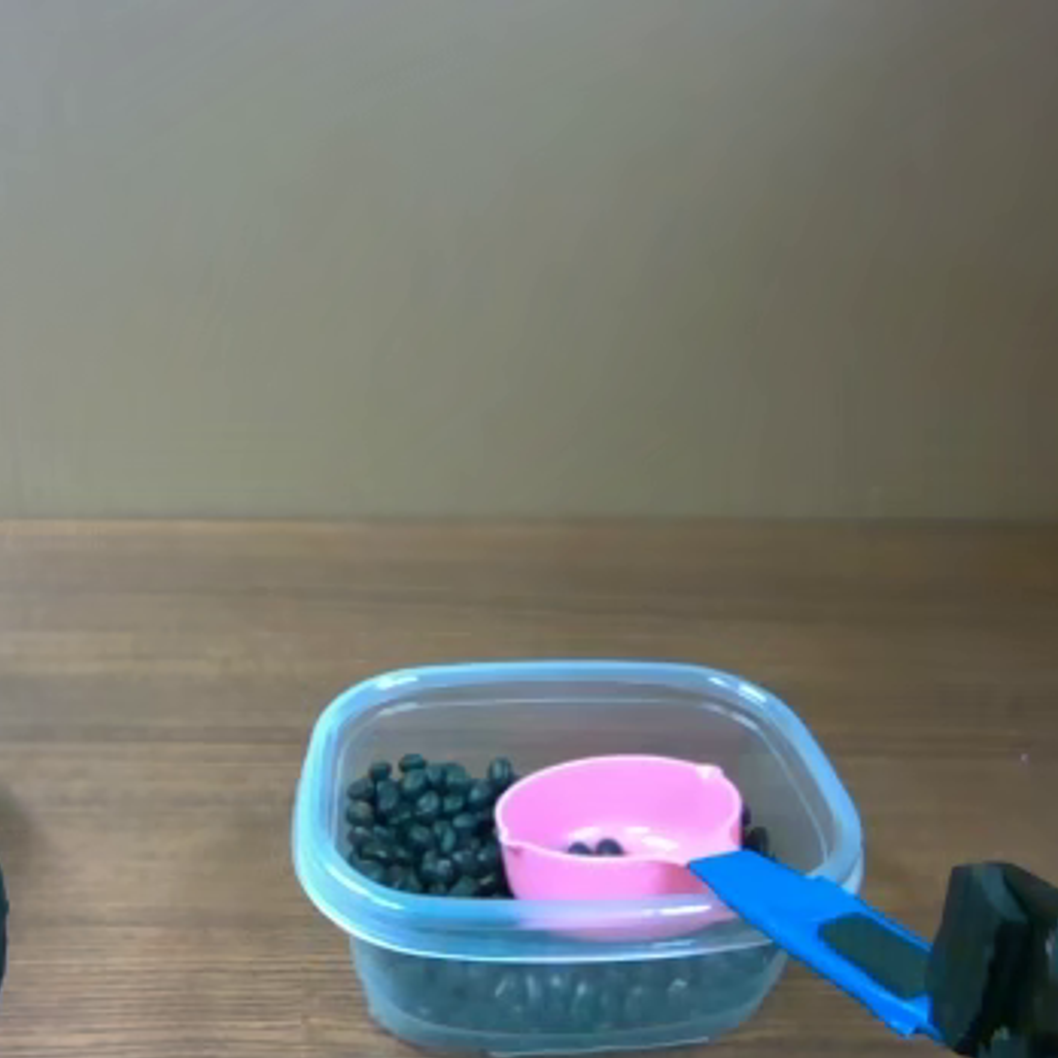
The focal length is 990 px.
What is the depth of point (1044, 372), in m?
0.632
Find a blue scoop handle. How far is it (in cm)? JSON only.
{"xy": [864, 953], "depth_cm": 21.2}
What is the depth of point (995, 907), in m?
0.089
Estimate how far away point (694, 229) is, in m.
0.575
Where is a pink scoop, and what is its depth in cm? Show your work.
Position in the image: (655, 804)
Endpoints: (497, 826), (740, 826)
Size in pixels = 740 - 497 = 243 px
Actual size: about 7.2 cm
Depth = focal length * actual size / size in pixels = 990 * 7.2 / 243 = 29.3 cm
